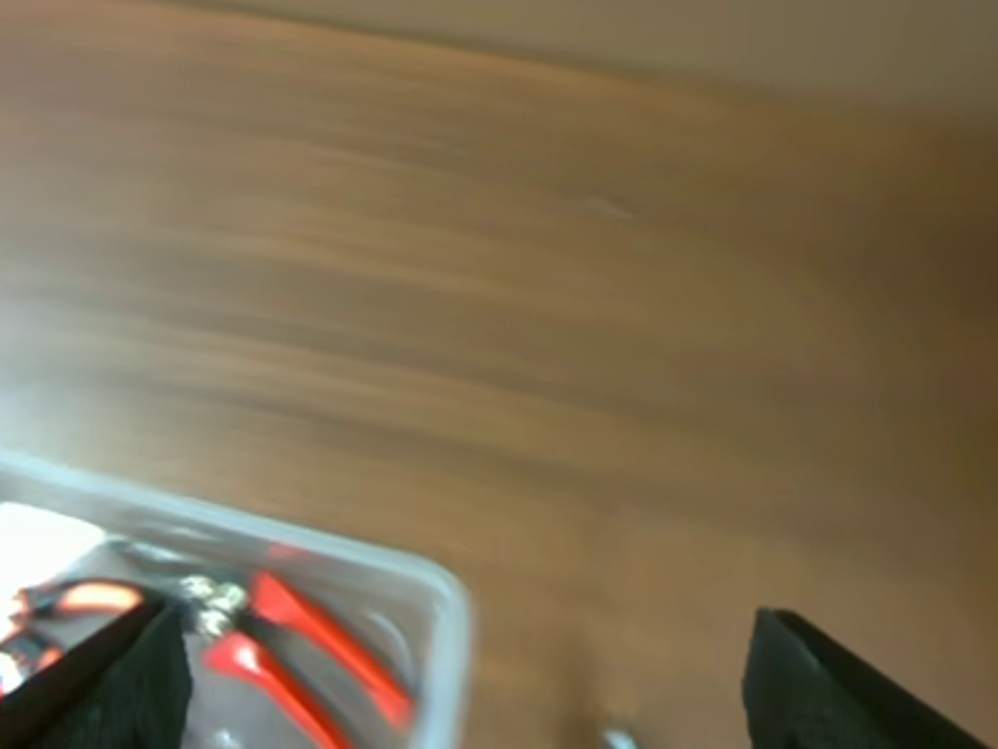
Left or right of the gripper: the red handle located at 283,606?
Left
I want to know how far the red handle located at 283,606 is from the camera.
40.8 centimeters
